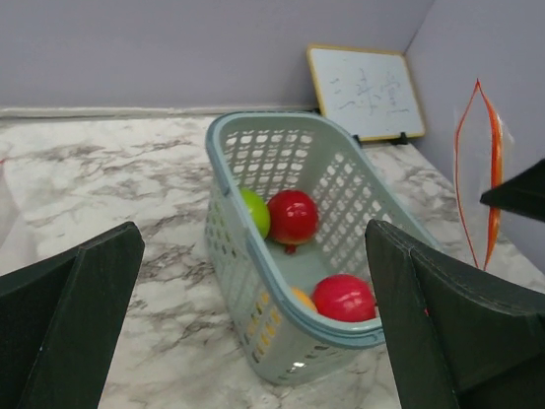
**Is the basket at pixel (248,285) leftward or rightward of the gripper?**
Left

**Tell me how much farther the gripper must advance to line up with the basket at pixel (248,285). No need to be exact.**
8 cm

